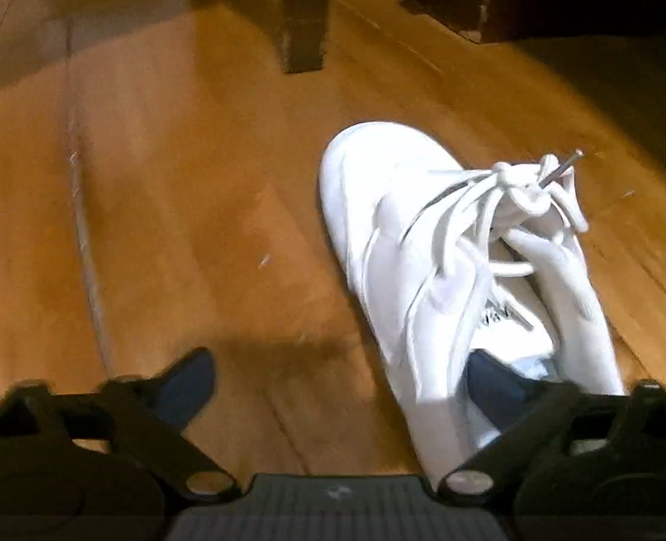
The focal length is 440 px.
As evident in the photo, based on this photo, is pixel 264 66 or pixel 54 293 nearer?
pixel 54 293

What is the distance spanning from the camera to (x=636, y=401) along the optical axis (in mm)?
77

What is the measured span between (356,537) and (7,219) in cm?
35.7

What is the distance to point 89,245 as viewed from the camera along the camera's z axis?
10.72 inches

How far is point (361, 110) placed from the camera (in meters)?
0.373

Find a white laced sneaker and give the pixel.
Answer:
(451, 264)

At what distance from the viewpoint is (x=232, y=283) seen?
0.859ft

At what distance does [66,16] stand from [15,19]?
6.20 inches

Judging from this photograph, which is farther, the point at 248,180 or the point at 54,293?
the point at 248,180

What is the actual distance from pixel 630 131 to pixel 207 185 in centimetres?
44.4

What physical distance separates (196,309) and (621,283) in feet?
0.962

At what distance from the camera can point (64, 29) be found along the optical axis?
19.61 inches

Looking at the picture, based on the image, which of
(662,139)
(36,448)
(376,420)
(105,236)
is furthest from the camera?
(662,139)

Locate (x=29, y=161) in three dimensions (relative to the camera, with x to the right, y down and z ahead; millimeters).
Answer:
(-274, -97, 323)

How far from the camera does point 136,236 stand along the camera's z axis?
0.915ft

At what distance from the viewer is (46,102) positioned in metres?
0.378

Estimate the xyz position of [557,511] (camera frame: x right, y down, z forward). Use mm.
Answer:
(32, 35, 52)

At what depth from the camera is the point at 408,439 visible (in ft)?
0.690
